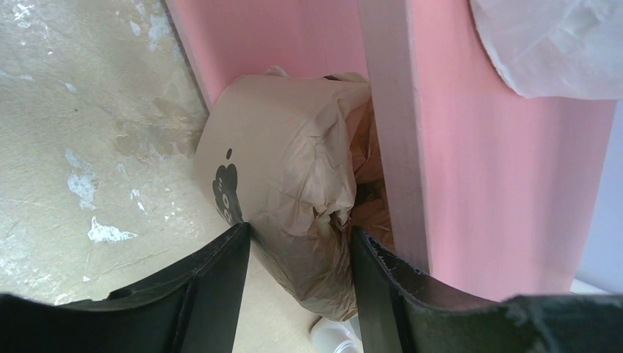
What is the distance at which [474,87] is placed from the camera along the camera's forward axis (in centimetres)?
9.0

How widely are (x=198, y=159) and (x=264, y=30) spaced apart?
10.3 centimetres

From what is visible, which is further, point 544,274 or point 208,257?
point 544,274

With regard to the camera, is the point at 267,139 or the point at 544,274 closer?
the point at 267,139

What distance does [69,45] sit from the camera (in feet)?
0.597

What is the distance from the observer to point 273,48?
22.9 cm

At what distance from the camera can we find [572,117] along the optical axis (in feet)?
0.472

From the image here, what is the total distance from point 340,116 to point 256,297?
0.804 feet

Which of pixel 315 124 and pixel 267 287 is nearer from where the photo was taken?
pixel 315 124

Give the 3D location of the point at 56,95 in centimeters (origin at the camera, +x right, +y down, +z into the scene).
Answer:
(-15.2, -4.8, 18.4)

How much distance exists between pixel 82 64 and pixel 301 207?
6.63 inches

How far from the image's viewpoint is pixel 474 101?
0.092 m

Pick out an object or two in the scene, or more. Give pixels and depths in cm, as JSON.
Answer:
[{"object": "white roll", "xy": [551, 44], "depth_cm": 7.2}, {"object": "brown roll", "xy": [279, 169], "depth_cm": 12.5}, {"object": "pink shelf", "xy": [470, 184], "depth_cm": 10.3}, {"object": "table", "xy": [89, 110], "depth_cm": 19.5}]

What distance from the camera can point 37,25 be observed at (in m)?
0.172

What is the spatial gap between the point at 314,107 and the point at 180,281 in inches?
3.14

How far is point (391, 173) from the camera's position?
0.096 meters

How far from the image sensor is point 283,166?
124 mm

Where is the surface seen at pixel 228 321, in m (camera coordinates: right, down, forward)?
(-0.030, 0.050, 0.110)
